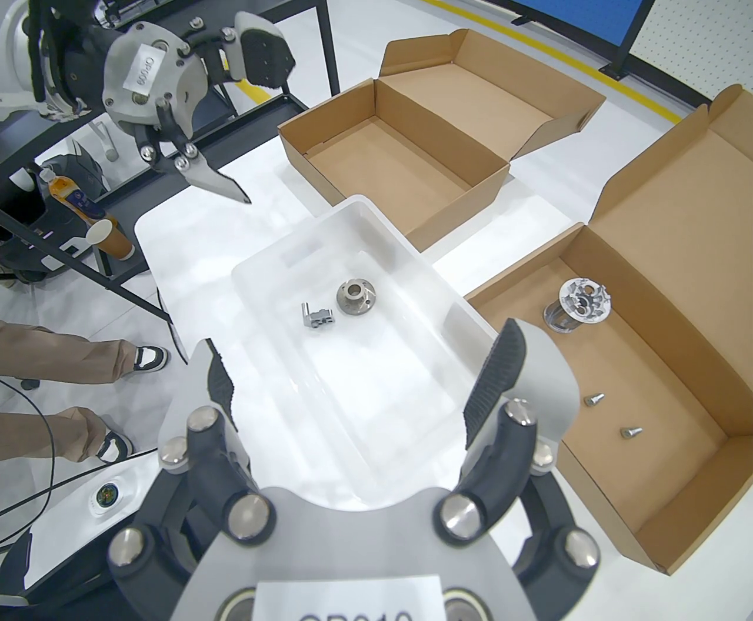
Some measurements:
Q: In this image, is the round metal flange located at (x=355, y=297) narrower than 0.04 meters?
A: No.
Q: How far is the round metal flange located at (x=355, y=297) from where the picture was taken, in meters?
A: 0.389 meters.
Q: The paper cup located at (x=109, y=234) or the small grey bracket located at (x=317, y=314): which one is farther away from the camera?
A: The paper cup.
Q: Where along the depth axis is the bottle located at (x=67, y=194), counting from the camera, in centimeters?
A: 67.8 centimeters.
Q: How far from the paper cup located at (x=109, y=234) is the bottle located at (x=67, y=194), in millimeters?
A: 150 millimeters.
